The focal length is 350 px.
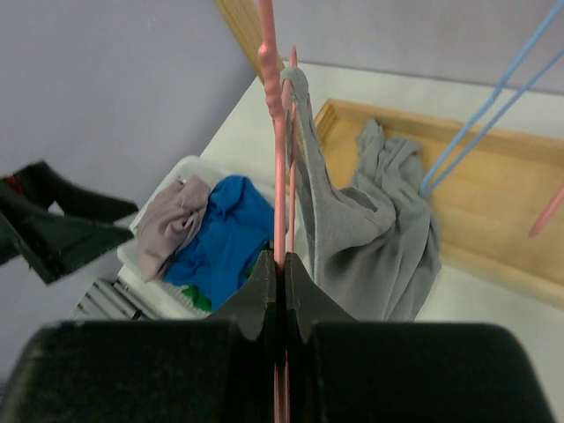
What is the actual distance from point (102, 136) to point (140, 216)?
0.193 meters

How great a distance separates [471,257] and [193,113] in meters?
0.729

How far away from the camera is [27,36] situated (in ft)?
1.910

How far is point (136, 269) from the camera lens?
66.5 cm

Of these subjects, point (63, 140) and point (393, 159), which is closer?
point (393, 159)

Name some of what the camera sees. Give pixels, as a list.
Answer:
- pink hanger (267, 53)

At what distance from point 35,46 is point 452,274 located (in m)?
0.801

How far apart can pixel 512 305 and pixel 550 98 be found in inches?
15.39

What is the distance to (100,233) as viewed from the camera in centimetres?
35.2

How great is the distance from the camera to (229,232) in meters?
0.590

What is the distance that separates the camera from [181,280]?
0.602 metres

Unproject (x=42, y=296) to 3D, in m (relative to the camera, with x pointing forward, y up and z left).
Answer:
(0.755, -0.180, 0.537)

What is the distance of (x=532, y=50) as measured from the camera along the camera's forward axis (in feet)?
1.866

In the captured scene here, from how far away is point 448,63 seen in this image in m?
0.677

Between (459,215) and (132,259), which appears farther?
(132,259)

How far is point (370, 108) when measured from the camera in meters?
0.701

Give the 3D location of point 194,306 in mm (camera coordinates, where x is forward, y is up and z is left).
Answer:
(599, -158, 159)
